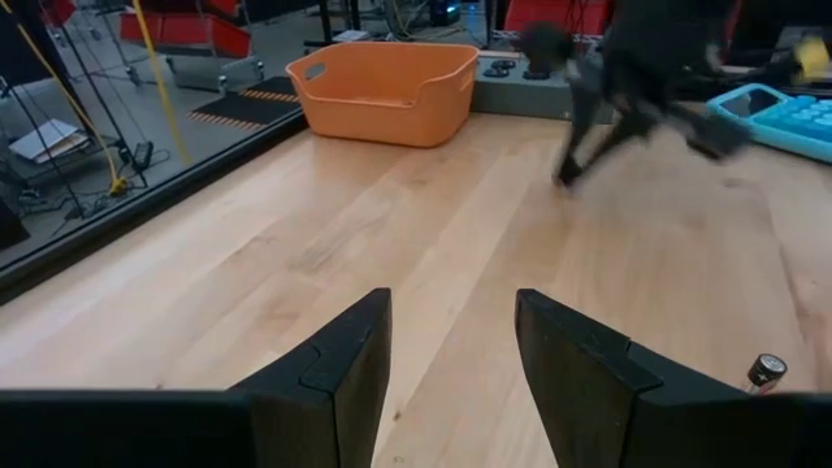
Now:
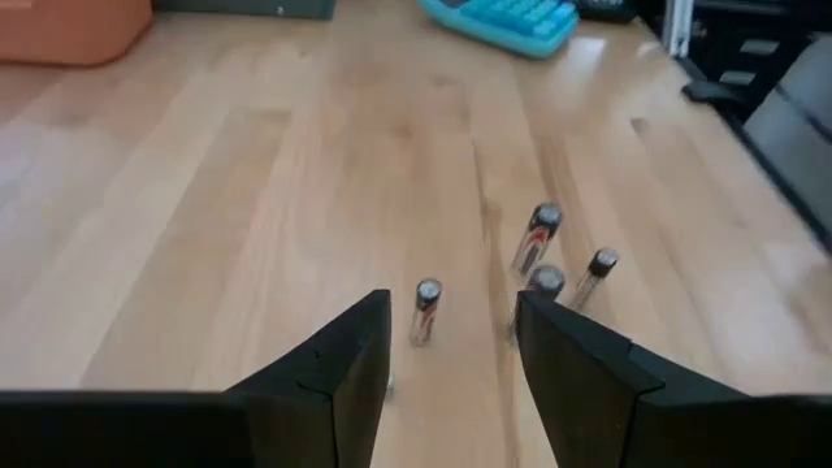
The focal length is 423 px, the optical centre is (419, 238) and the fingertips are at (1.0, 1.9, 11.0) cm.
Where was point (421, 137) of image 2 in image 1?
[715, 231]
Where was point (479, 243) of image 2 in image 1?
[798, 344]
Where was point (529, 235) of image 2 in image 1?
out of view
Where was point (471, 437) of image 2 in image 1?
out of view
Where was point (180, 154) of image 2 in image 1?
[491, 215]
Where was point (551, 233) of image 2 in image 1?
out of view
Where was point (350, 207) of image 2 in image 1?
[645, 283]
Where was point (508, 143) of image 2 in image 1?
[825, 250]
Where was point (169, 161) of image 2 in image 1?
[484, 220]
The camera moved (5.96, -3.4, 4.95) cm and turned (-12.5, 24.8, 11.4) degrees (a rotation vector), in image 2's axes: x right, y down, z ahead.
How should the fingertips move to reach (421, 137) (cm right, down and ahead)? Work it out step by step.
Same point in image 1: (715, 231)
Lens distortion: small
Without the rotation = (715, 231) rotated by (12.5, -24.8, -11.4) degrees = (487, 111)
Parallax in x = 487 − 421 = 66 px
Pixels from centre = 487 − 419 = 68 px
Depth = (focal length × move right − pixels from centre × move ahead) ÷ parallax = (423 × 5.96 − 68 × 4.95) ÷ 66 = (2521.08 − 336.6) ÷ 66 = 2184.48 ÷ 66 = 33.1 cm
Right of the camera = (x − centre x) × depth ÷ focal length = (421 − 419) × 33.1 ÷ 423 = 0.2 cm
Down from the camera = (y − centre y) × depth ÷ focal length = (137 − 238) × 33.1 ÷ 423 = -7.9 cm
From the fingertips = (right, down, depth) − fingertips = (0.2, -7.9, 33.1) − (1.0, 1.9, 11.0) = (-0.8, -9.8, 22.1) cm
If I closed now, would that point be between the fingertips? no
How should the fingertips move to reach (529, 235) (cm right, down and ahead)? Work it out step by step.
Same point in image 1: out of view, so can't triangulate
Depth ≈ 21.7 cm
Right of the camera = (x − centre x) × depth ÷ focal length = (529 − 419) × 21.7 ÷ 423 = 5.6 cm
Down from the camera = (y − centre y) × depth ÷ focal length = (235 − 238) × 21.7 ÷ 423 = -0.2 cm
From the fingertips = (right, down, depth) − fingertips = (5.6, -0.2, 21.7) − (1.0, 1.9, 11.0) = (4.6, -2.1, 10.7) cm
If I closed now, would that point be between the fingertips? no
